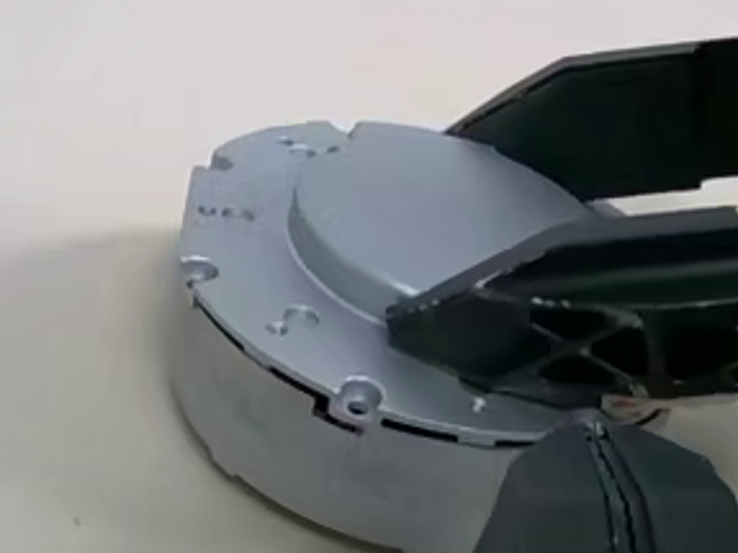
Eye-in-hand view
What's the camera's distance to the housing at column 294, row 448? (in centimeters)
approx. 15.8 cm
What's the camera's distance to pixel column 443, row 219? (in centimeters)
approx. 17.3 cm
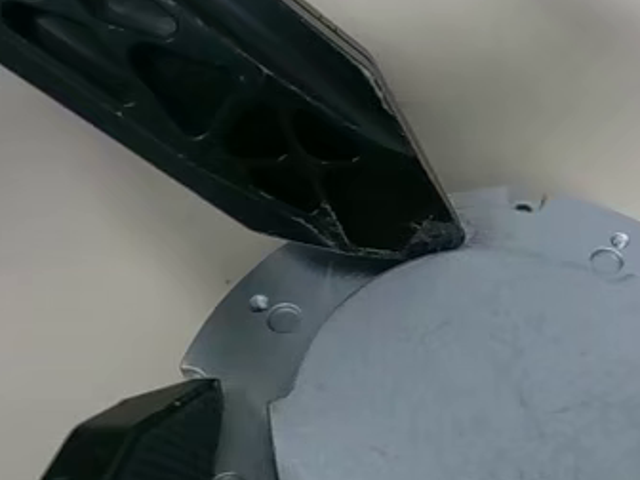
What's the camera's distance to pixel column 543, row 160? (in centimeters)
approx. 16.2 cm
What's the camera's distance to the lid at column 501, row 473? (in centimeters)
approx. 8.5 cm
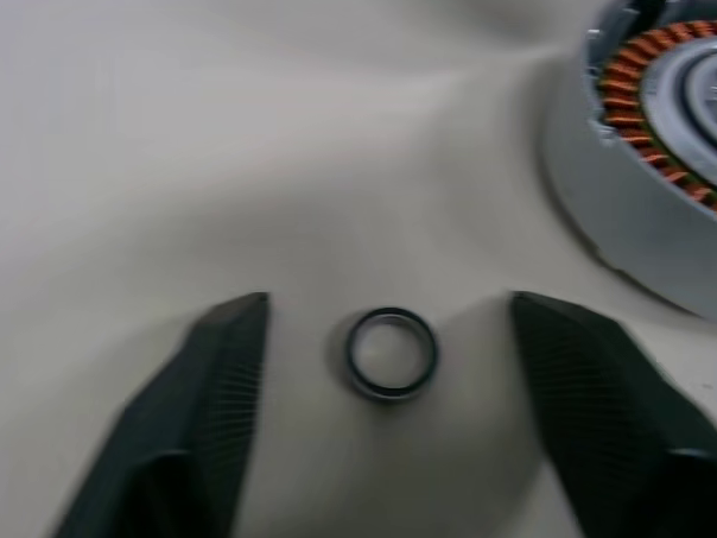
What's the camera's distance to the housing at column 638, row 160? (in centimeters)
approx. 9.1 cm
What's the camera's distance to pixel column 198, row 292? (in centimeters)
approx. 10.6 cm
